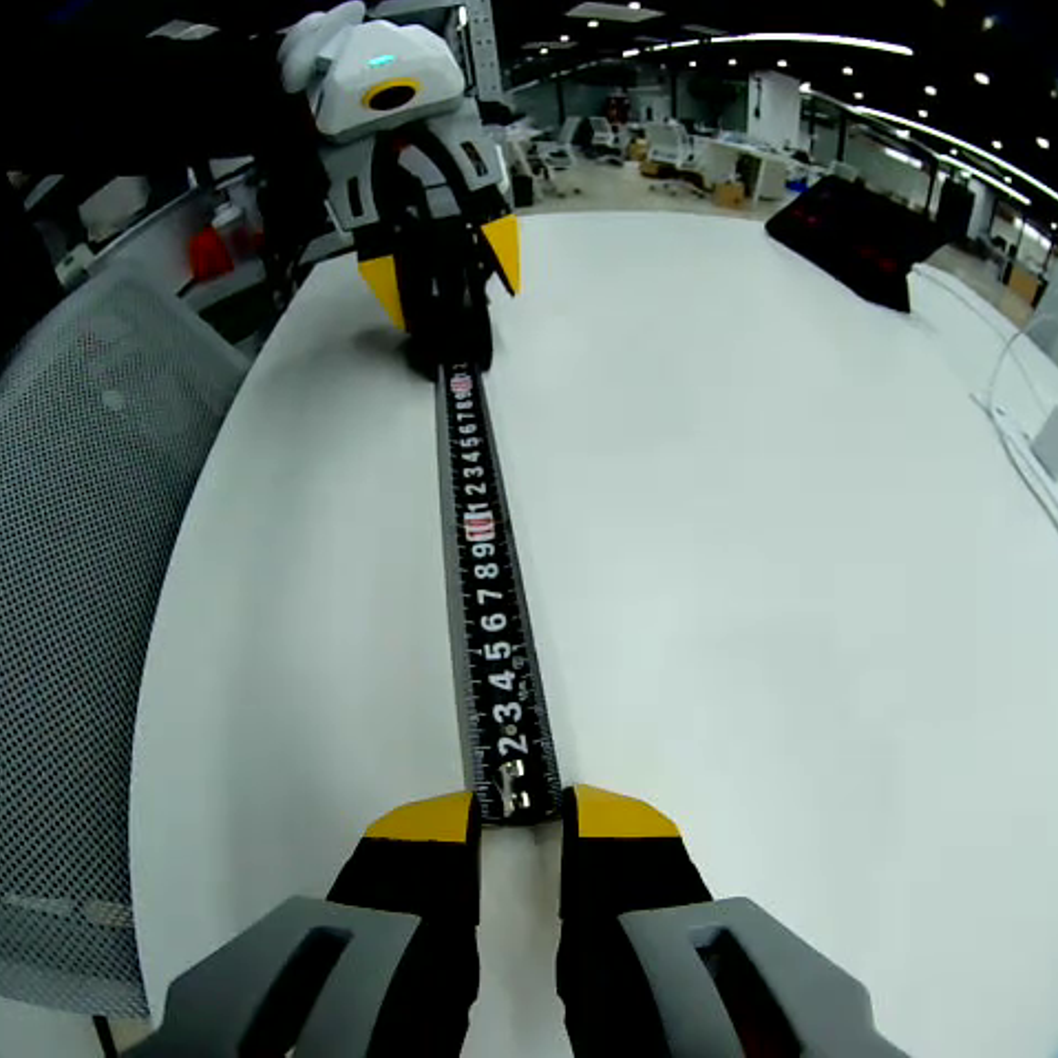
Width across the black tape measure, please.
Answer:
The black tape measure has a width of 0.024m.
